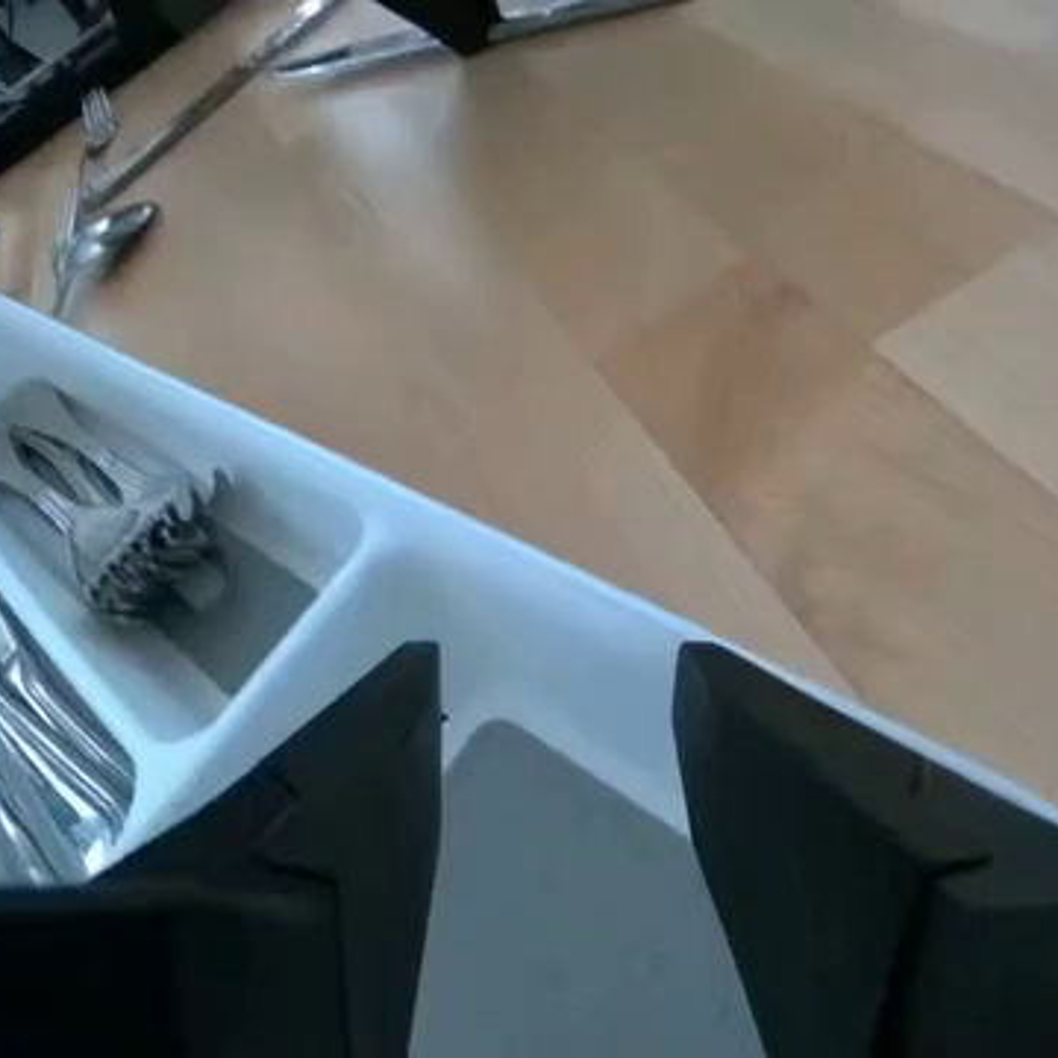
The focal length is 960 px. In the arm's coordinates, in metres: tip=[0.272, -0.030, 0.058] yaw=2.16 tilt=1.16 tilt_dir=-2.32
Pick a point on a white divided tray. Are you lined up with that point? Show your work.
White divided tray: at (415, 559)
Where the gripper would land, going straight down: (738, 899)
Gap right in the image ≈ -0.035 m
Gap up in the image ≈ 0.051 m
Image right, in the arm's axes = (cos(yaw), sin(yaw)) = (cos(2.16), sin(2.16)) = (-0.556, 0.831)
Image up, in the arm's axes = (-sin(yaw), cos(yaw)) = (-0.831, -0.556)
Move = gap right × image right + gap up × image up = -0.035 × (-0.556, 0.831) + 0.051 × (-0.831, -0.556) = (-0.023, -0.057) m
Target = tip + move = (0.272, -0.030) + (-0.023, -0.057) = (0.249, -0.087) m
Distance to move = √((-0.023)² + (-0.057)²) = 0.061 m
Lined up (within 0.02 m)? 0.061 ≥ 0.02, so no
